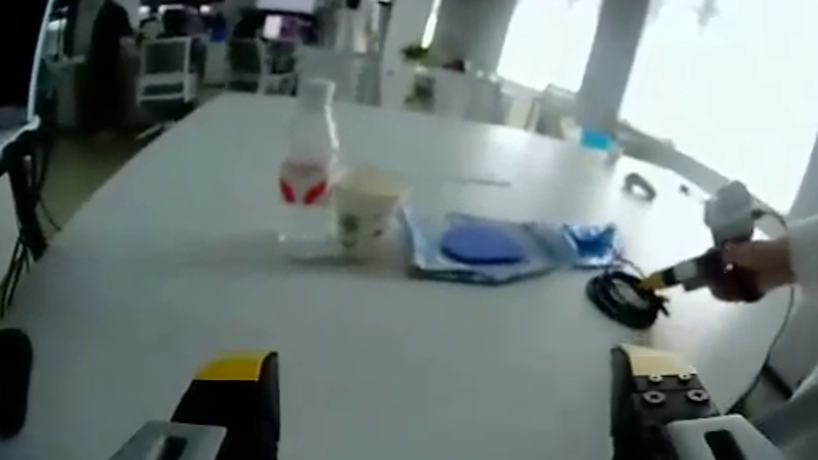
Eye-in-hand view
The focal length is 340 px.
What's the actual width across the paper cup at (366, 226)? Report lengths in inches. About 2.4in.
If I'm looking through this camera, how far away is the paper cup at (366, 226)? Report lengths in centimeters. About 33.0cm.
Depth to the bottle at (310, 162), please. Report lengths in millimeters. About 285mm.
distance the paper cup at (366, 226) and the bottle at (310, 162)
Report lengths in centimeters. About 8.5cm.
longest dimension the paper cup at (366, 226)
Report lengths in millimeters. About 92mm.
